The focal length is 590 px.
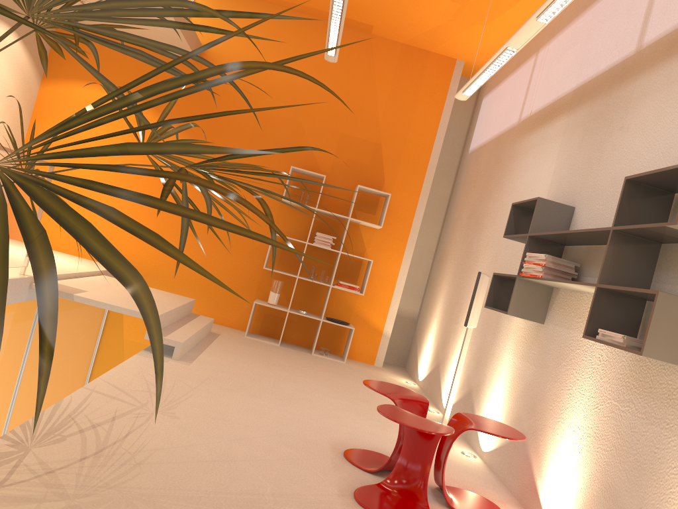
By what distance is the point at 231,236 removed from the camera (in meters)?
6.99

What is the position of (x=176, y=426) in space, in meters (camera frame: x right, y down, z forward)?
(-0.89, 0.94, 3.20)

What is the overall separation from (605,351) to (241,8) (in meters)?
5.81

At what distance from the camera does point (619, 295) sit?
277 cm

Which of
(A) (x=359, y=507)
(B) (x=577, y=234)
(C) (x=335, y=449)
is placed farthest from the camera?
(C) (x=335, y=449)

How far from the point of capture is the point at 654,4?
3497 millimetres

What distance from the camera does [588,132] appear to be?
155 inches

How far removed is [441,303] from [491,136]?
189cm

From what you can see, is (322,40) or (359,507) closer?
(359,507)

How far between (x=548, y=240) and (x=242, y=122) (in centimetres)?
434

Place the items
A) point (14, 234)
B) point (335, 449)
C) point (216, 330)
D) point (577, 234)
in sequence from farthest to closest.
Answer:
point (216, 330), point (14, 234), point (335, 449), point (577, 234)

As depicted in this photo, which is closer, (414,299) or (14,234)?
(14,234)

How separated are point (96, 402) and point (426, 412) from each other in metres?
1.85

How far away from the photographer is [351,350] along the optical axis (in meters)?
7.08

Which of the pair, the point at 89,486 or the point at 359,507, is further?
the point at 359,507

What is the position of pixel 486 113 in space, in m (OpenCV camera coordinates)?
(1.72, -1.65, 6.84)

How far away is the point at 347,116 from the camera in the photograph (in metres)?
7.06

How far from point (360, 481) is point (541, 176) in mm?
2734

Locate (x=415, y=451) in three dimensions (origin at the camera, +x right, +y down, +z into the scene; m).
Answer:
(0.40, 1.04, 3.09)

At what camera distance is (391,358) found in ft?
25.0

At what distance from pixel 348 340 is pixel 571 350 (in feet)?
12.2

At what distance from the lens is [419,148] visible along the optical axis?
7.12 meters

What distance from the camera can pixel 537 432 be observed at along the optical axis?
3.50m
